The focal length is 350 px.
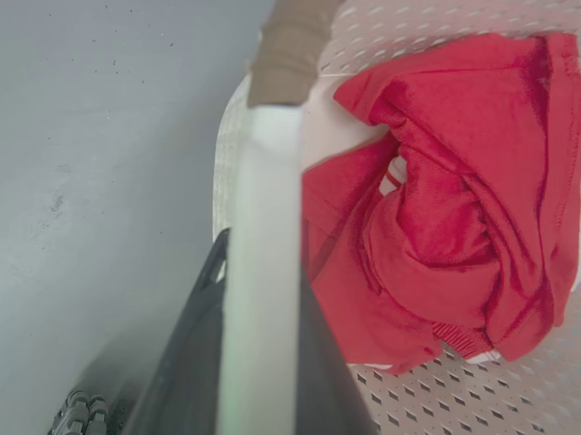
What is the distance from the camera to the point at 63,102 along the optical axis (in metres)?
0.359

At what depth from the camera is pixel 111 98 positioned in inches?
14.71

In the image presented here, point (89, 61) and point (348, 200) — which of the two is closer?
point (348, 200)

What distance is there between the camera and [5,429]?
0.337 metres

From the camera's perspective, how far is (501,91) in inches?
7.83

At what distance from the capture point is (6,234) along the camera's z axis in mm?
360

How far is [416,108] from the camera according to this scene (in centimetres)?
19.3

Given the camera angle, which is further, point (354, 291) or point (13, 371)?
point (13, 371)

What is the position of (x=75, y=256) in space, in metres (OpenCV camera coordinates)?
(-0.254, 0.047, 0.387)

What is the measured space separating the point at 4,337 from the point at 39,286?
76mm

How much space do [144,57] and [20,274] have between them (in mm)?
290

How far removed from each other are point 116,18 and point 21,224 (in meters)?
0.256

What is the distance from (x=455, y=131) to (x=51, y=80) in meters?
0.398

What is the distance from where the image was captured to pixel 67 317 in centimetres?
39.1

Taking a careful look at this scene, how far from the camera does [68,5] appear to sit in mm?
345

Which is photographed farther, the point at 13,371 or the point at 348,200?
the point at 13,371

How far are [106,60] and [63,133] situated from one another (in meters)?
0.095

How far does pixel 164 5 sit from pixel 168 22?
2.4 cm

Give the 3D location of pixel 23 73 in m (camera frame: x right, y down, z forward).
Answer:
(-0.288, -0.157, 0.342)

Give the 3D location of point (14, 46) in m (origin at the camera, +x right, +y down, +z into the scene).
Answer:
(-0.294, -0.183, 0.334)

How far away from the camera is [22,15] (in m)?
0.332
